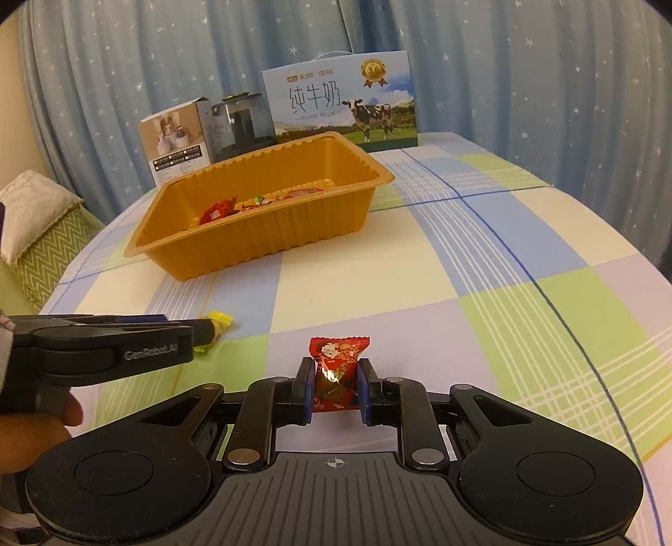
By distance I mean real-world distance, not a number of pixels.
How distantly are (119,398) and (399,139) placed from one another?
60.3cm

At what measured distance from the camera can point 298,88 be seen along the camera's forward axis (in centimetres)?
48.4

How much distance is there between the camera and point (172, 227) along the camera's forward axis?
36.0 cm

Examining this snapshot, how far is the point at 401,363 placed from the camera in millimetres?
193

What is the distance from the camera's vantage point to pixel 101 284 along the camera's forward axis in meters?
0.346

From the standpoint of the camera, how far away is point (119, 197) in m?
1.066

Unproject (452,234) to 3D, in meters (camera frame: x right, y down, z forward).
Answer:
(0.119, -0.056, 0.299)

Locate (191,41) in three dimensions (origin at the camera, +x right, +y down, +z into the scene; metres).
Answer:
(-0.422, -0.735, 0.638)

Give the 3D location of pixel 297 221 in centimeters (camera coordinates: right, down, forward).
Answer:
(-3.6, -6.5, 29.2)

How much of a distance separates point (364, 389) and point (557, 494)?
0.075 meters

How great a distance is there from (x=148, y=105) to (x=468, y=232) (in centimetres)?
106.9

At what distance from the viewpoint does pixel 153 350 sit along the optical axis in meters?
0.139

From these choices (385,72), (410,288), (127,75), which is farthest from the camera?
(127,75)

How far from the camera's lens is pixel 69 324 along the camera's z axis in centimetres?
12.5

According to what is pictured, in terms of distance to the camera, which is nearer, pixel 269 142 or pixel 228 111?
pixel 228 111

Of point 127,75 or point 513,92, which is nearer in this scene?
point 513,92

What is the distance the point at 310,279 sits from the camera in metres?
0.278

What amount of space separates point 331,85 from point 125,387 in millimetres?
556

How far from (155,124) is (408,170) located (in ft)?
1.602

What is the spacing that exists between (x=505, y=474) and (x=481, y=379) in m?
0.137

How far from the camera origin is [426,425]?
0.224 feet

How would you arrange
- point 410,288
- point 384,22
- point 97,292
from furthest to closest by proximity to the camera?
point 384,22 → point 97,292 → point 410,288

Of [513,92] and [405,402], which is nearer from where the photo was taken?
[405,402]
